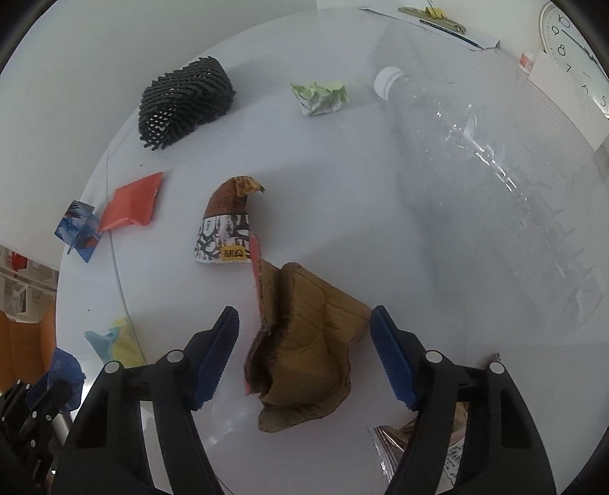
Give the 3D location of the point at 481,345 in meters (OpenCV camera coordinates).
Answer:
(0.111, 0.059, 0.107)

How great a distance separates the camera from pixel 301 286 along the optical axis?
0.110 m

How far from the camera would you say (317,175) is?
0.162 meters

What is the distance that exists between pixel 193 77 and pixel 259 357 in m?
0.270

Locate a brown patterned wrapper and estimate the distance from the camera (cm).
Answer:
(227,228), 13.4 cm

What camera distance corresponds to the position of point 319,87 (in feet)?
0.520

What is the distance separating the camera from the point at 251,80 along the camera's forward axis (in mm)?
225

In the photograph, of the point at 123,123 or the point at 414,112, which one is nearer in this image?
the point at 414,112

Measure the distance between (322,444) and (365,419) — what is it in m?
0.031

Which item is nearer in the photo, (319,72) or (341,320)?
(341,320)

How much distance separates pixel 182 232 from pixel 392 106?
21.5 centimetres

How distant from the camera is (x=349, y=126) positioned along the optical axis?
174mm

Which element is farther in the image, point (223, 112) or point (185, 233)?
point (223, 112)

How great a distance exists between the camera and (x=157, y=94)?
0.594 ft

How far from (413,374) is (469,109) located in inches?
10.06

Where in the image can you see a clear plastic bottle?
(495, 182)

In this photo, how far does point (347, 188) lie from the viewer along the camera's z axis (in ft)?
0.508

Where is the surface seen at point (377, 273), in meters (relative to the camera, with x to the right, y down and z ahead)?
(0.043, 0.014, 0.134)

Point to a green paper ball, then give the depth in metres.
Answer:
(320,95), 0.161 metres

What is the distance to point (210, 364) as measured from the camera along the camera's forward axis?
75 mm
